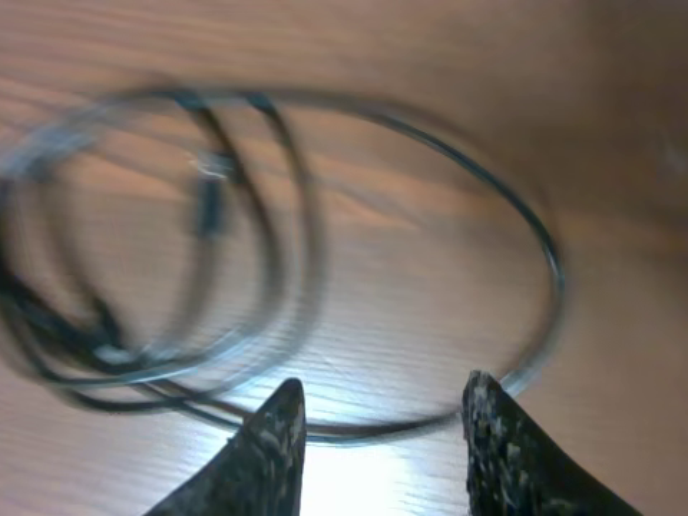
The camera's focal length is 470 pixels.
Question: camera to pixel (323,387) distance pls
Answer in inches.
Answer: 8.5 inches

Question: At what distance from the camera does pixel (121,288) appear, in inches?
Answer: 9.2 inches

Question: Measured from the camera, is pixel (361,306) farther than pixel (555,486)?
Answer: yes

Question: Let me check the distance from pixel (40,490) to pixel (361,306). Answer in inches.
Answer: 7.2 inches

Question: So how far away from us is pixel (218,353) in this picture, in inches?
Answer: 8.8 inches

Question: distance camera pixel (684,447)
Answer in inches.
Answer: 7.5 inches

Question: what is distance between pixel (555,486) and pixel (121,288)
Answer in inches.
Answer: 8.7 inches

